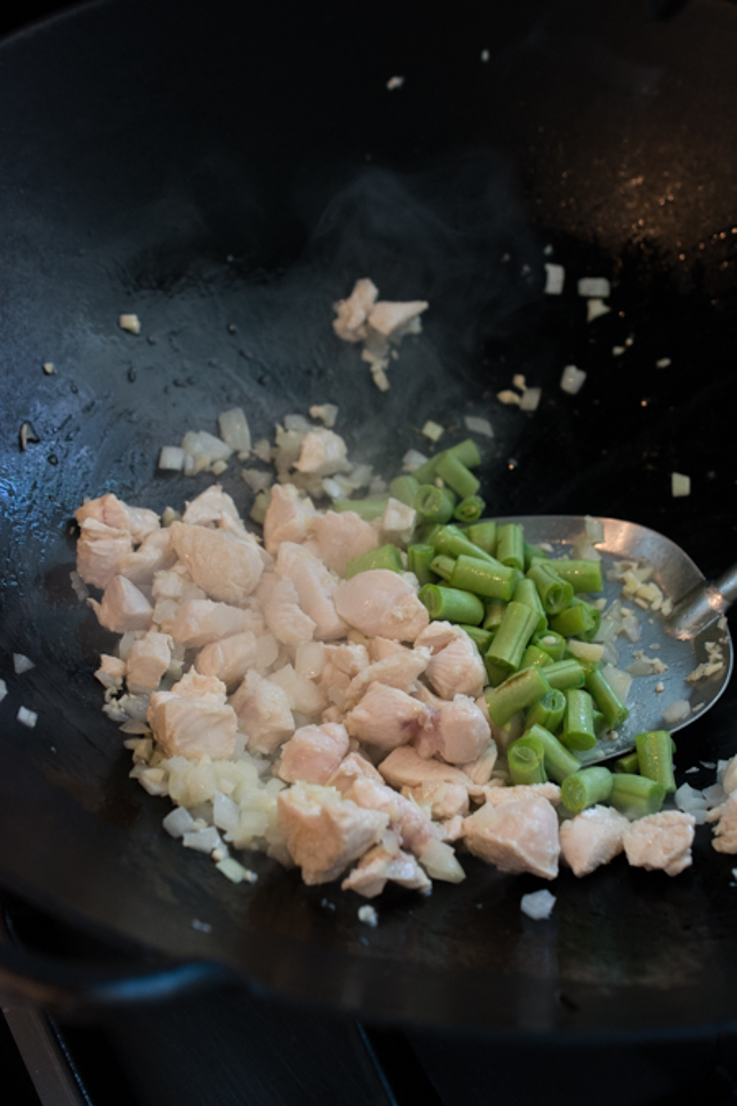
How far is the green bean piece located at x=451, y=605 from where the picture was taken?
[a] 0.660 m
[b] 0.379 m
b
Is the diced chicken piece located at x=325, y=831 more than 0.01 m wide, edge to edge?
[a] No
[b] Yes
b
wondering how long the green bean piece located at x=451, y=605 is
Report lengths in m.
0.022 m
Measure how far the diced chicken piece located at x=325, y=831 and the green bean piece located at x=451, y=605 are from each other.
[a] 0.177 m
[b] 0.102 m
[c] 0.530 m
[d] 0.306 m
b
